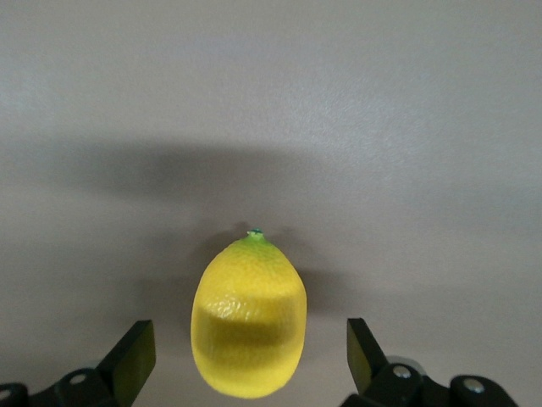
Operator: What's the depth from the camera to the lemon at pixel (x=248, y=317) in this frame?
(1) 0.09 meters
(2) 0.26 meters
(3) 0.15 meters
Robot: 3
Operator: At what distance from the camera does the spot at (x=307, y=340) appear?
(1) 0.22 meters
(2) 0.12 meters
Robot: 1
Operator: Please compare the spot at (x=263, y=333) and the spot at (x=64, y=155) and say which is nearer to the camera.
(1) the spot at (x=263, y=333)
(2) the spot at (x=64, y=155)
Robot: 1
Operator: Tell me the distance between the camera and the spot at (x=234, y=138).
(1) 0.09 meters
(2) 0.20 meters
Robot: 2
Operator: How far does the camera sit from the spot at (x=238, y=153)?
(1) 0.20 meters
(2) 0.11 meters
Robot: 1
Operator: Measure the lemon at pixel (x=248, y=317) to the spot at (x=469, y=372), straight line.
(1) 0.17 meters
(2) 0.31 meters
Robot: 1
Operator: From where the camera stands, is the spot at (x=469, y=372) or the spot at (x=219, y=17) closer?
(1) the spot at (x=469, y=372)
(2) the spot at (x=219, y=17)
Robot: 2
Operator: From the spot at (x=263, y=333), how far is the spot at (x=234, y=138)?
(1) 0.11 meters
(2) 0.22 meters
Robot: 1
